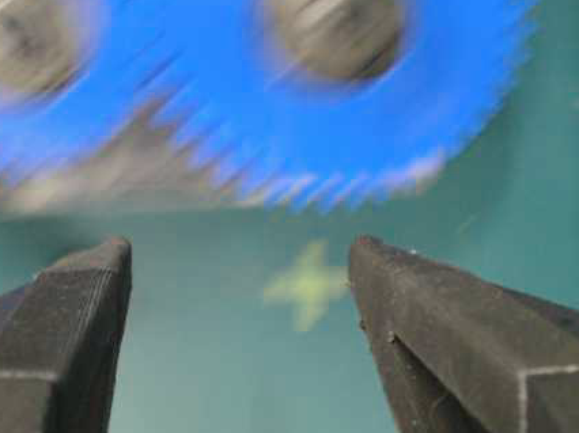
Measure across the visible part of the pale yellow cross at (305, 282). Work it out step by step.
Physical span ≈ 1.9 cm
Edge pixels: (290, 266), (328, 305)
Apparent span = sqrt((328 - 290)^2 + (305 - 266)^2) = 54 px
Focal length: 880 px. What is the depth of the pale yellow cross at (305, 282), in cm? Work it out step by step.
Depth = focal length * physical span / apparent span = 880 * 1.9 / 54 = 31.0 cm
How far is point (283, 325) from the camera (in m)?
0.293
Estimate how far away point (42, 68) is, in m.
0.201
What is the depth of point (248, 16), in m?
0.194
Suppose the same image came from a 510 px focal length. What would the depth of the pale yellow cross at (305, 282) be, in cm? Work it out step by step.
Depth = focal length * physical span / apparent span = 510 * 1.9 / 54 = 17.9 cm
